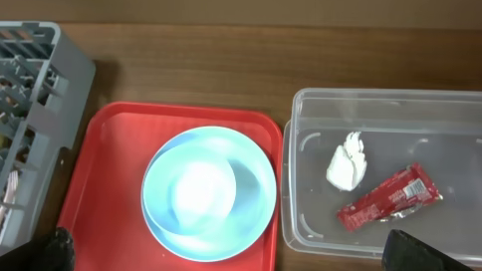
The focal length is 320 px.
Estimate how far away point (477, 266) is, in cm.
39.0
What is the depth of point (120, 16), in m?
0.589
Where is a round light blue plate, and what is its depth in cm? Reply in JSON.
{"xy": [216, 245], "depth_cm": 42.4}
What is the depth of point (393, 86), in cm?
49.9
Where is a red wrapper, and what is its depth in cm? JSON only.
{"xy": [408, 190], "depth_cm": 41.6}
